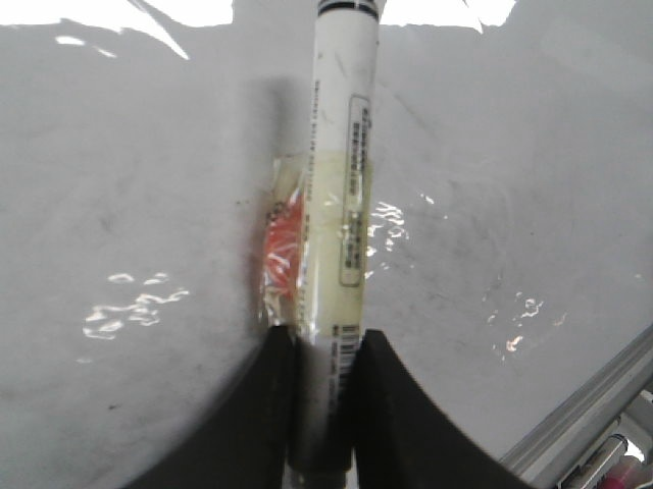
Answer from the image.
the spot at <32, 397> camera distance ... 9 centimeters.
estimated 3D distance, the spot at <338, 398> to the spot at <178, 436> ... 3 centimeters.
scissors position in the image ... Not in the image.
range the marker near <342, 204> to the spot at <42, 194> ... 6 centimeters.
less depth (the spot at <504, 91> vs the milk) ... Not in frame.
